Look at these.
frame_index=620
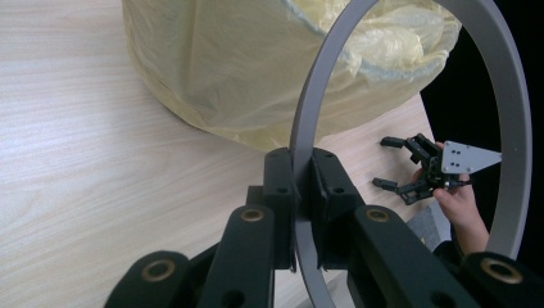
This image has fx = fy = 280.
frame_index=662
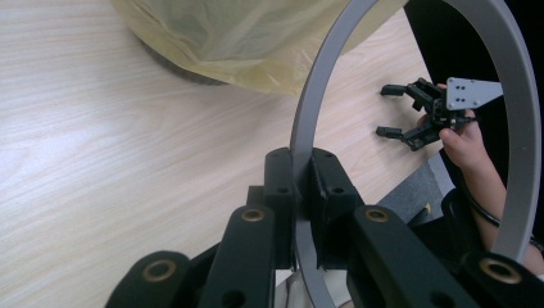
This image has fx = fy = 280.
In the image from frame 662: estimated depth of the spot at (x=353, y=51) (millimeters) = 496
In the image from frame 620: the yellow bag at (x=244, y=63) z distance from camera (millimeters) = 161
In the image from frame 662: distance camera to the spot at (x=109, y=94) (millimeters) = 285
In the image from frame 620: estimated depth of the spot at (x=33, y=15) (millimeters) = 276
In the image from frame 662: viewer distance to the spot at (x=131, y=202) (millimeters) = 281
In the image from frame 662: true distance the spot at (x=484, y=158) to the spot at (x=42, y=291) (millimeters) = 596
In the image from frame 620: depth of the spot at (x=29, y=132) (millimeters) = 262
